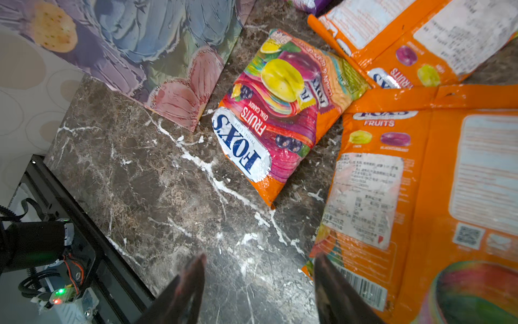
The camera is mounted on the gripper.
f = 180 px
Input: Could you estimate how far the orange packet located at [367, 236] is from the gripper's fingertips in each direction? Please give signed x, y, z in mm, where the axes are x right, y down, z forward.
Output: (76, -1, 31)
